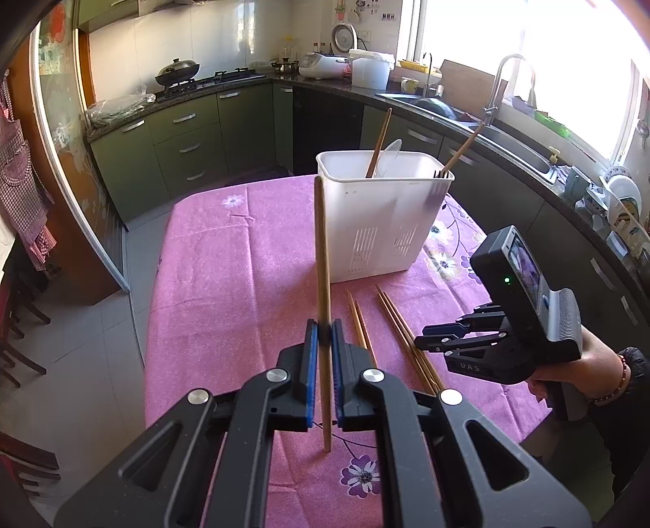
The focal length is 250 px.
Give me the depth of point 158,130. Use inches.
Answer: Looks like 44.4 in.
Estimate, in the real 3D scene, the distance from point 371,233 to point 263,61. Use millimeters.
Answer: approx 2242 mm
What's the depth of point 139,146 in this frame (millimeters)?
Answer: Approximately 1104 mm.
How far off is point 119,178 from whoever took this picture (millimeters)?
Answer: That's 1138 mm.
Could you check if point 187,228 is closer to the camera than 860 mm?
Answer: Yes
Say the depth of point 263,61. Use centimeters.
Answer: Approximately 157.5 cm.
